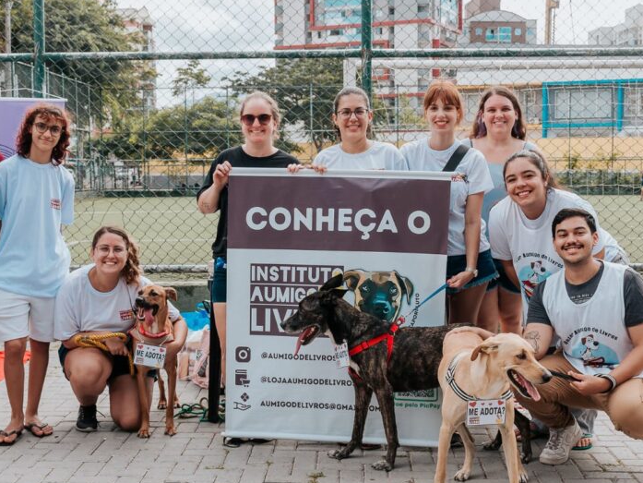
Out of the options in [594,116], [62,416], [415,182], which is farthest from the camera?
[594,116]

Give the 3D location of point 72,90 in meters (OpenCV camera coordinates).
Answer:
(-4.84, -2.92, 15.73)

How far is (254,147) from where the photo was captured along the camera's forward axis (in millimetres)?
4869

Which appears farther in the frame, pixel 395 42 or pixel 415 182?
pixel 395 42

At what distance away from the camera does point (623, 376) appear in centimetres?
415

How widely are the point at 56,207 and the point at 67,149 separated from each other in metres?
0.38

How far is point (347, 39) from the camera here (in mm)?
7002

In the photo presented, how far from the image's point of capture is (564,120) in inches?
429

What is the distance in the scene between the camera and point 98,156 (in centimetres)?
1369

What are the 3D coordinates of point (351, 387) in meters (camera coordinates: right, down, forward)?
(0.17, 0.83, 4.64)

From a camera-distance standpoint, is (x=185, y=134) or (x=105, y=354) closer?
(x=105, y=354)

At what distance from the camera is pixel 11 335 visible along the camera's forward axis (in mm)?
4685

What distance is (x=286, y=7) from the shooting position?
7744mm

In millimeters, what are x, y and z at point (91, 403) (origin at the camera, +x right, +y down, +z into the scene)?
(-1429, 1005, 5015)

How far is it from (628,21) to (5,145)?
5.55 m

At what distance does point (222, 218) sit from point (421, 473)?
75.6 inches

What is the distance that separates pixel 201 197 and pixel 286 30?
3091 millimetres

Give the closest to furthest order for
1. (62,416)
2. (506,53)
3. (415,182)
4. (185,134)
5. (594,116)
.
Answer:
1. (415,182)
2. (62,416)
3. (506,53)
4. (185,134)
5. (594,116)

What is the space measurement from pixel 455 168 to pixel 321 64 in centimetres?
382

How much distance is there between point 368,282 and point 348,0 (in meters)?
4.40

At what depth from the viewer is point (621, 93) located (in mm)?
12076

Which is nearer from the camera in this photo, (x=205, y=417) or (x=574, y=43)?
(x=205, y=417)

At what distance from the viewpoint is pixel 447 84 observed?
4842mm
